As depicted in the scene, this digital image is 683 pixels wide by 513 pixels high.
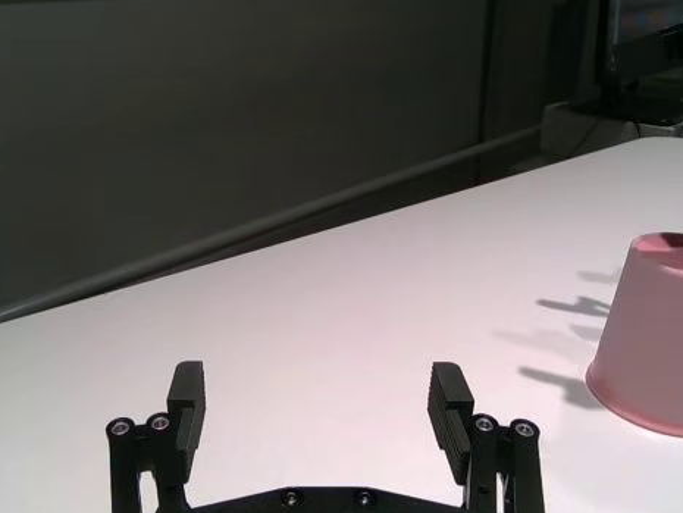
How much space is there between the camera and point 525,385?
33.3 cm

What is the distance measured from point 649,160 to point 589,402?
51.9cm

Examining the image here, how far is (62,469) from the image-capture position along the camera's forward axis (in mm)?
265

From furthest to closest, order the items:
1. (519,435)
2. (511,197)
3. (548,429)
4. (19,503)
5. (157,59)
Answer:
(157,59) > (511,197) > (548,429) > (19,503) > (519,435)

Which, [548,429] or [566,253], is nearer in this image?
[548,429]

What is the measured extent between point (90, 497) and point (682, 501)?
256 millimetres

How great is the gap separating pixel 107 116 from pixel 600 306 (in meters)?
0.696

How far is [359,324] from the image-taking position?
38.6 cm

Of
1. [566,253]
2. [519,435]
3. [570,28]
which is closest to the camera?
[519,435]

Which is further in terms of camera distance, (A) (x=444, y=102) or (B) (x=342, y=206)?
(A) (x=444, y=102)

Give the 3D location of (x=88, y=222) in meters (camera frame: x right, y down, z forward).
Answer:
(-0.384, -0.051, 0.842)

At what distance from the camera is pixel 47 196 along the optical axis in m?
0.783

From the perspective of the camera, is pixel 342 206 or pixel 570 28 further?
pixel 570 28

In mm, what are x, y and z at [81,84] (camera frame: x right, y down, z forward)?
(-366, -242, 767)

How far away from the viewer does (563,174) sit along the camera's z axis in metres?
0.685

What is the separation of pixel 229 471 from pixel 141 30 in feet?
2.394

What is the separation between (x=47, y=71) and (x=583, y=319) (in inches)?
27.95

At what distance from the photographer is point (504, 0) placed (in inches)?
56.63

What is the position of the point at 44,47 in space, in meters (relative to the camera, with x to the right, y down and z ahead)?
(-0.395, -0.278, 0.717)

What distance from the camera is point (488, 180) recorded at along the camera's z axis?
1.594 meters

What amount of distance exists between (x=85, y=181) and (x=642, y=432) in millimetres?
761

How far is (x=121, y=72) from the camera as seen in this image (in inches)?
31.60

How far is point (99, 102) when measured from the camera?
2.600 feet
